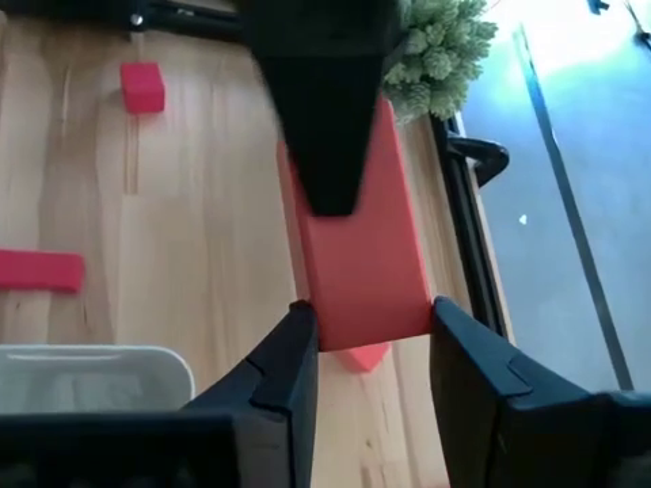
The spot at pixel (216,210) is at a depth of 37 cm.
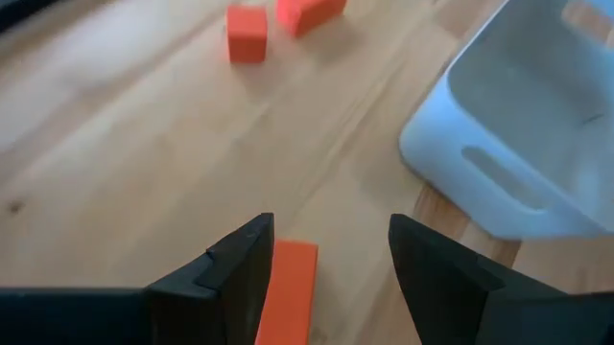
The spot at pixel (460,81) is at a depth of 29 cm.
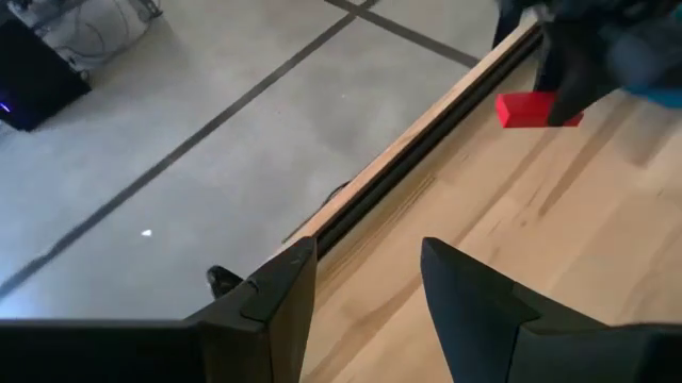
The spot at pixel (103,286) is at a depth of 149 cm.
